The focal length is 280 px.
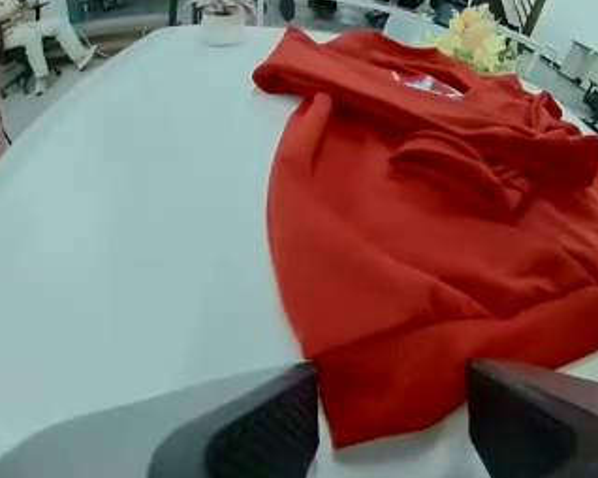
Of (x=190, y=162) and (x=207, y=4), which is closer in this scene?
(x=190, y=162)

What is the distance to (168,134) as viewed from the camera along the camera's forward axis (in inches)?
9.24

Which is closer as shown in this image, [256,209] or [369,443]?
[369,443]

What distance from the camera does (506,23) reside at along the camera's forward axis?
398.6cm

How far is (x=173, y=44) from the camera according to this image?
0.39 meters

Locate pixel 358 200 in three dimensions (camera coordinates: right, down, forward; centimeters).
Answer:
(3.6, -2.4, 17.6)

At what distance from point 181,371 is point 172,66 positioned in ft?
1.18

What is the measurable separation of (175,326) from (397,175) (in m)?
0.16

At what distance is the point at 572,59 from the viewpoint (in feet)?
10.35

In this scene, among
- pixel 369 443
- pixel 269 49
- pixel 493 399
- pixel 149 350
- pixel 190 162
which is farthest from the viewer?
pixel 269 49

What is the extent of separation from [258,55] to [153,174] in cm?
26.1

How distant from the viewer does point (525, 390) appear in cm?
5.6

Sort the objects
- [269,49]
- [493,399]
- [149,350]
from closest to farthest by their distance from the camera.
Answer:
1. [493,399]
2. [149,350]
3. [269,49]

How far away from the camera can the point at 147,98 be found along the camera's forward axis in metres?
0.28

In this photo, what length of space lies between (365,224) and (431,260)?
0.144 feet

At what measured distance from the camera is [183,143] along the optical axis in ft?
0.74

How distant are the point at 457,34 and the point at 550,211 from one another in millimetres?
442

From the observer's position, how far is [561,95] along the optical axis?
290.2cm

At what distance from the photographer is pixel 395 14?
183.8 centimetres

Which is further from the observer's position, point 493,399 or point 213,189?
point 213,189

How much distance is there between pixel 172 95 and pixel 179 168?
13.1 centimetres

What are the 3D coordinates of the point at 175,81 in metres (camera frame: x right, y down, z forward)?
(-0.148, -0.170, 0.303)

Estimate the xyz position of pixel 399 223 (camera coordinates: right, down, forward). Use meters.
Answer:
(0.060, -0.010, 0.164)
